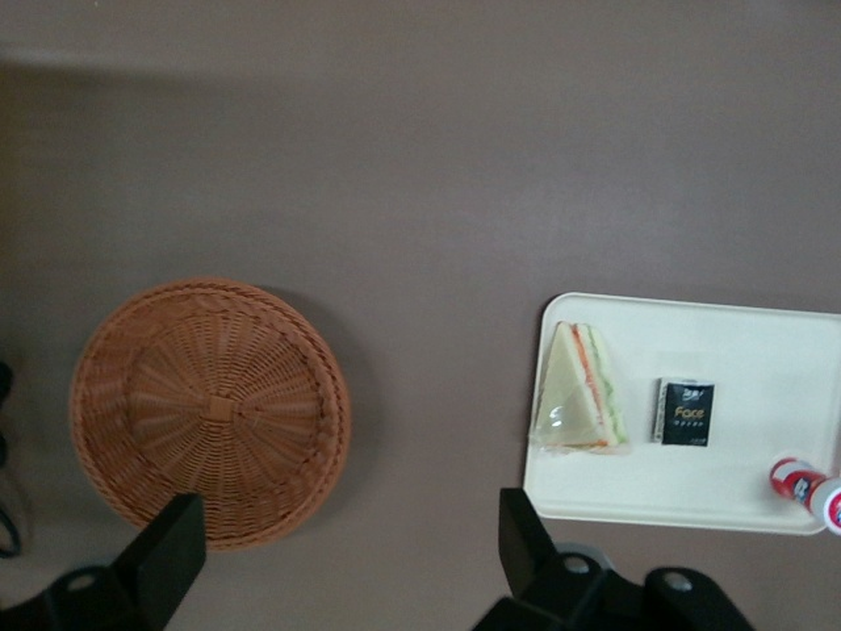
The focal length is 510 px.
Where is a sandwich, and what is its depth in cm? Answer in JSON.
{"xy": [581, 391], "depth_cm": 59.0}
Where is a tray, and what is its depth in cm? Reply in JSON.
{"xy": [762, 355], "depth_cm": 59.2}
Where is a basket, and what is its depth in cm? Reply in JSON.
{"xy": [212, 409], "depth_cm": 57.8}
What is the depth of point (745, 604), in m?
0.626
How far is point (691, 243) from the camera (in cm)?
57.9
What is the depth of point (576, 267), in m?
0.578
